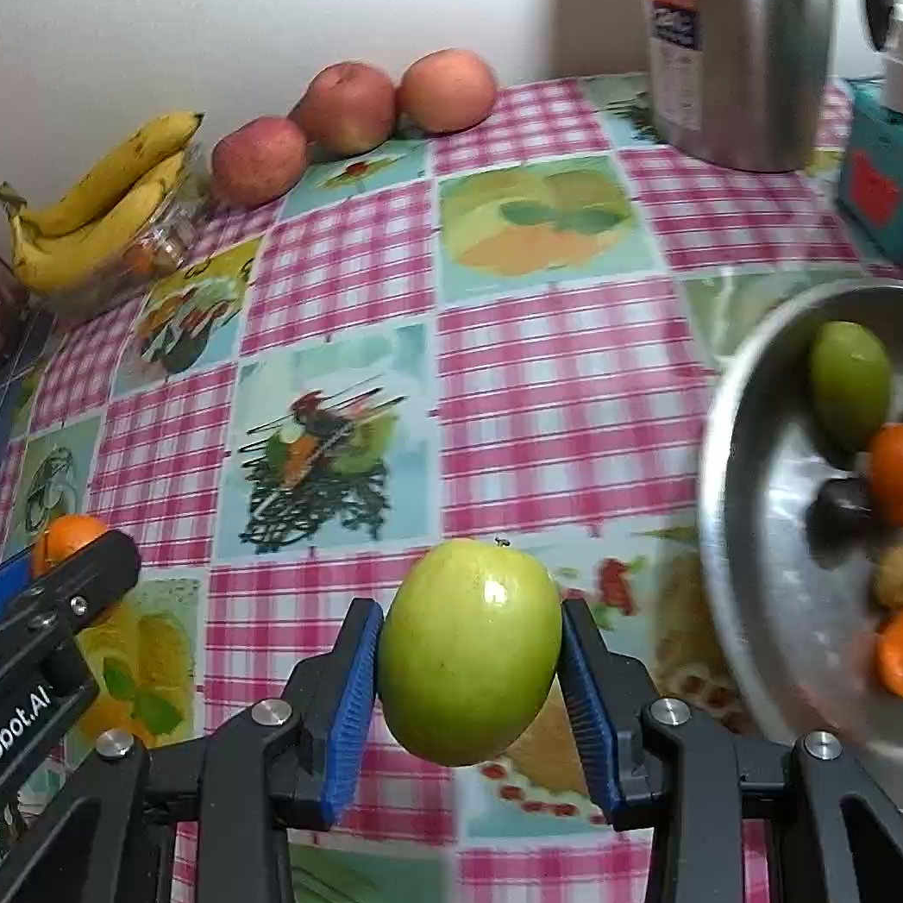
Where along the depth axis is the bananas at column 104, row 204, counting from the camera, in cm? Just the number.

33.1

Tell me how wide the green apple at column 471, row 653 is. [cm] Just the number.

3.6

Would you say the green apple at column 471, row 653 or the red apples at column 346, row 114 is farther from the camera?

red apples

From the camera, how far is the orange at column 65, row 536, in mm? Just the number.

126

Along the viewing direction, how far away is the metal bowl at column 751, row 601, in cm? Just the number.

16.4

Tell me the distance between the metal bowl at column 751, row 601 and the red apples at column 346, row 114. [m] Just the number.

0.396

